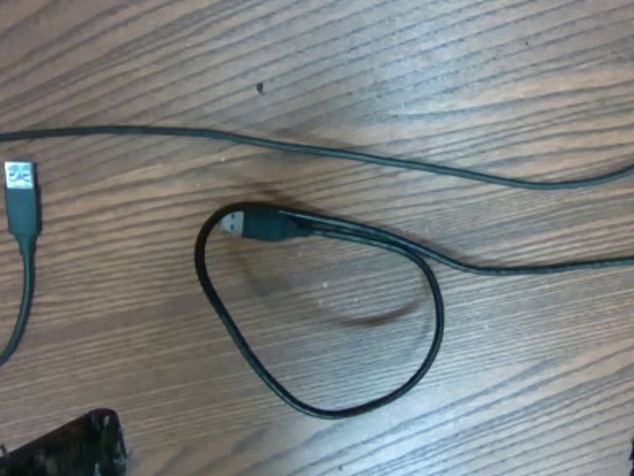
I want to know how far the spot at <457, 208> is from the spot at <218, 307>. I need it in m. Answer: 0.15 metres
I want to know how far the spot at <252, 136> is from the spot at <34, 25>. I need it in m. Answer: 0.12 metres
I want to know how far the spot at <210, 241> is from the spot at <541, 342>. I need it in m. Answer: 0.20 metres
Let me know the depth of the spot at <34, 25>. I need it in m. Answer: 0.28 metres
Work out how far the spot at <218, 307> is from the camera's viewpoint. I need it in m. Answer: 0.31 metres
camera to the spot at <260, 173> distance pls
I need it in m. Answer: 0.29 metres
